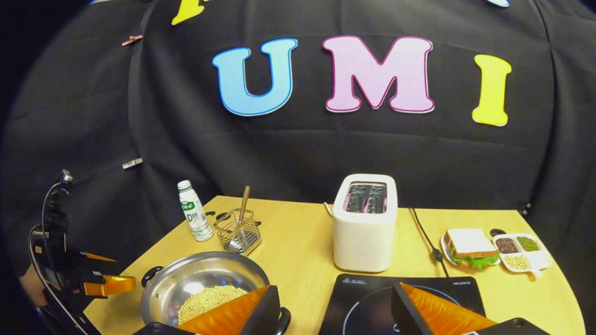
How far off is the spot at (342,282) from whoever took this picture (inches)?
14.9 in
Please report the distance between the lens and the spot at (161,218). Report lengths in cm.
96.7 cm
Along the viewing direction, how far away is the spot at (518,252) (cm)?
33.7 cm
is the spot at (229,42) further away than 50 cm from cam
yes
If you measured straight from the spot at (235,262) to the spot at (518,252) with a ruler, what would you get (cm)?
68.6 cm
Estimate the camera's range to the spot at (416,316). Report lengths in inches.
3.1 in
